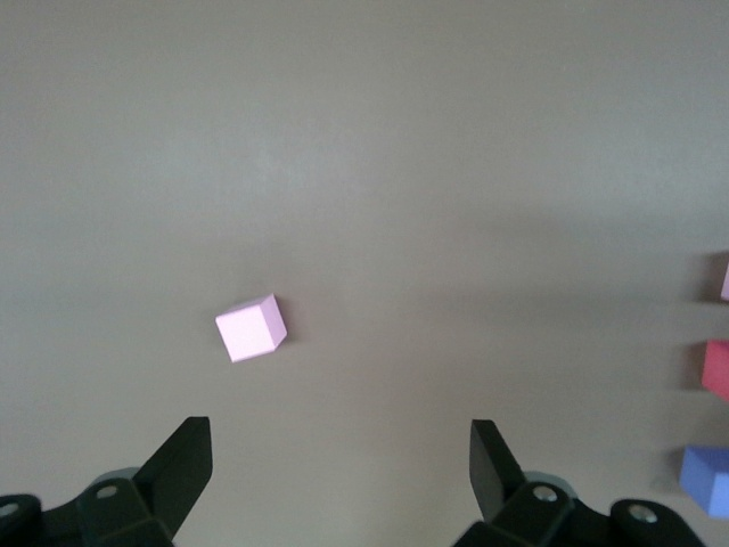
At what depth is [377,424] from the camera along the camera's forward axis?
626 mm

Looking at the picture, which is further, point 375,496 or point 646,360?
point 375,496

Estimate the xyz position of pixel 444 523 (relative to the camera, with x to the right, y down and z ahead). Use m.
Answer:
(0.113, 0.361, 0.646)

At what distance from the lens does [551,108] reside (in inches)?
20.74

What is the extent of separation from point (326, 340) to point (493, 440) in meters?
0.486

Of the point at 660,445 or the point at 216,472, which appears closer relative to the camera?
the point at 660,445

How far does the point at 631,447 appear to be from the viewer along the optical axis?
0.598 meters

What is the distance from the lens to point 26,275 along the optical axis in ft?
2.078

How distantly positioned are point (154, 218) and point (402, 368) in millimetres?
397

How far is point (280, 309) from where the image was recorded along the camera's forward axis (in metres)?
0.607

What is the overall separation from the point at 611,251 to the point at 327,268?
36.2cm

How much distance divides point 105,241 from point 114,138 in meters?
0.140

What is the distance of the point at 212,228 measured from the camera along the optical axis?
595 millimetres

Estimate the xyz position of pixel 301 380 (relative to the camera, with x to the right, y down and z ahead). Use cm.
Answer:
(-9.5, 14.4, 62.4)

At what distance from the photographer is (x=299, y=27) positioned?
0.538 meters

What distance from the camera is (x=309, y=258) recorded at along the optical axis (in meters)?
0.590

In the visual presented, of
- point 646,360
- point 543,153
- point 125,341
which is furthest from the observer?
point 125,341

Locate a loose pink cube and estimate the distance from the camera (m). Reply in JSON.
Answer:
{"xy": [251, 327], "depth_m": 0.549}
